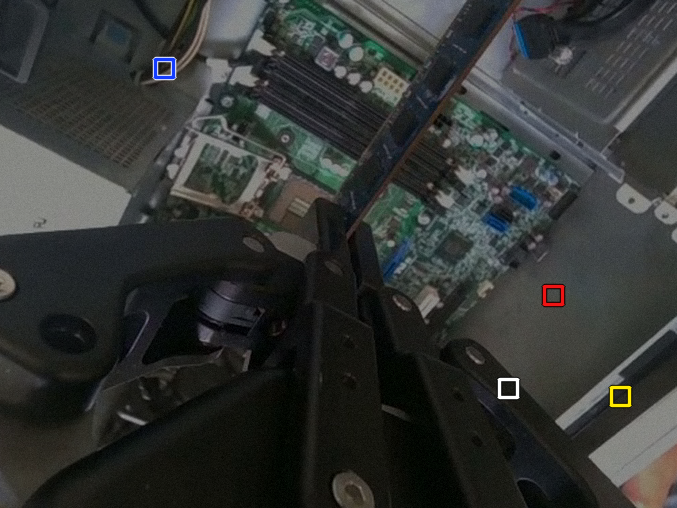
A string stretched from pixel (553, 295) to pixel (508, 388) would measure 0.273 m.
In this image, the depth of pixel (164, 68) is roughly 0.315 m.
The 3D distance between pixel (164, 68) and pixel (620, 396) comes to 0.306 m.
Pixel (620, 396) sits 0.265 m from the camera.
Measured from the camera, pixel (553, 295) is 0.361 m away.
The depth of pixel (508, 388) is 0.110 m.
